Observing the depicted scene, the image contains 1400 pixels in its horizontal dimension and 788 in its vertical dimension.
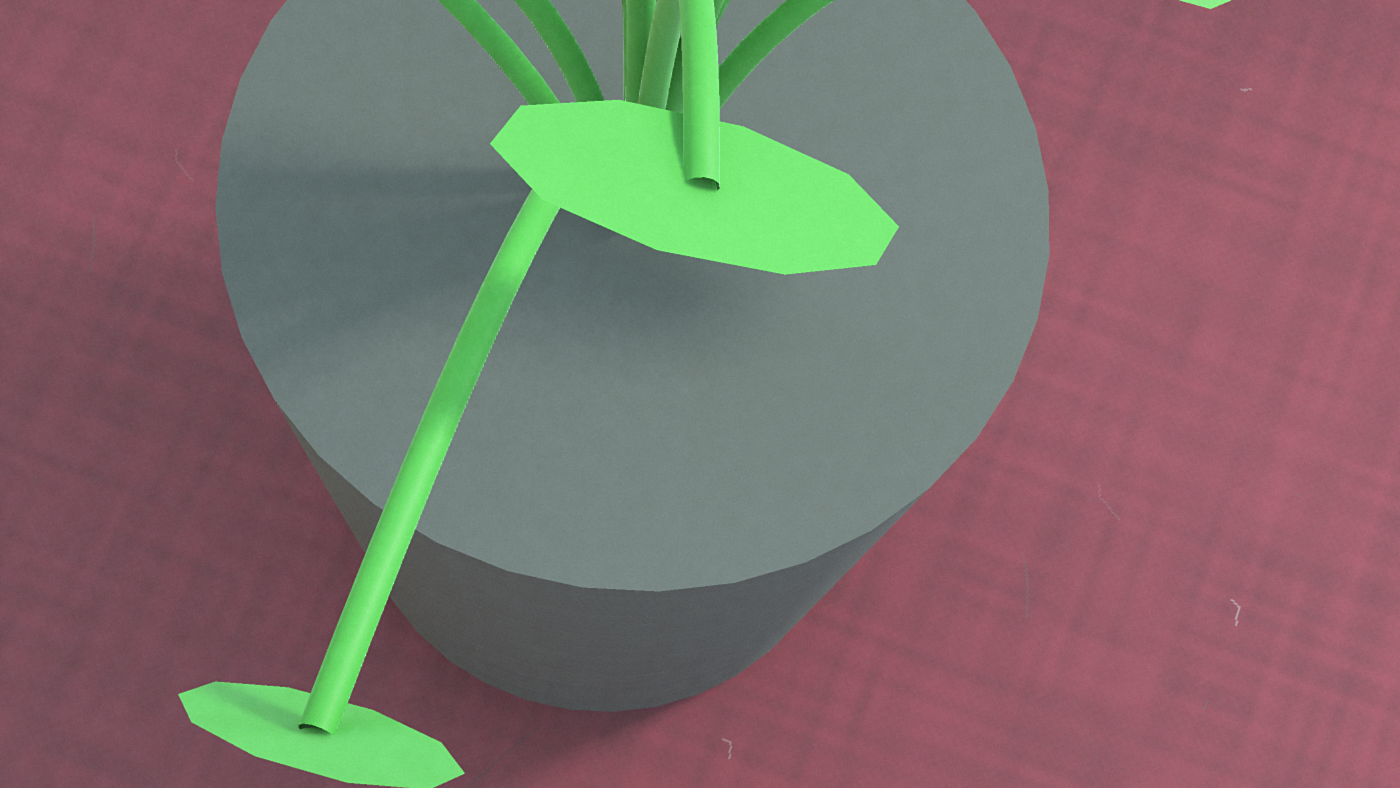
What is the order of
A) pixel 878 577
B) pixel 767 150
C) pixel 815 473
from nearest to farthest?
pixel 767 150, pixel 815 473, pixel 878 577

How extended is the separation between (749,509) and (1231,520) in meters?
0.16

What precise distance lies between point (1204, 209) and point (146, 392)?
0.663 ft

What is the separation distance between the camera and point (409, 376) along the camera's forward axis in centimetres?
50.8

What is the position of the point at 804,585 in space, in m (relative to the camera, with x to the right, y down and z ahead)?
(0.016, 0.029, 0.530)

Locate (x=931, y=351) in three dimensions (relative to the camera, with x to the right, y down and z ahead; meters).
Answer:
(0.035, -0.006, 0.516)

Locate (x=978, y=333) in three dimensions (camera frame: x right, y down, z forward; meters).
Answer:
(0.042, -0.009, 0.518)

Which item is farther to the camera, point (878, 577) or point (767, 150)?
point (878, 577)

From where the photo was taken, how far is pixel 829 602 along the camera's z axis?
0.62 meters

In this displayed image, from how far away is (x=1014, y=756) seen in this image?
2.007 feet

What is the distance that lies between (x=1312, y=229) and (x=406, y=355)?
220mm

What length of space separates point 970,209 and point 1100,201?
136 millimetres

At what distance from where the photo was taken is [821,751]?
2.000 feet

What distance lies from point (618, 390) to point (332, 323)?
0.04 meters

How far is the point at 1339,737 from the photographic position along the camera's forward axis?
618mm

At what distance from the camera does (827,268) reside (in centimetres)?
36.8

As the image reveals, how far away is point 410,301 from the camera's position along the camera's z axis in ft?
1.68

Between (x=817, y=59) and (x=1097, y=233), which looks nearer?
(x=817, y=59)

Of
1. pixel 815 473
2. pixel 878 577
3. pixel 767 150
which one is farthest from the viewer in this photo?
pixel 878 577

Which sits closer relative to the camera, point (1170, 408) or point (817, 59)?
point (817, 59)

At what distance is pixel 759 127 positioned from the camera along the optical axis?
1.736 ft

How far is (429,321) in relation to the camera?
0.51 m

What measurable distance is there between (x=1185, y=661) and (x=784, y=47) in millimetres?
153
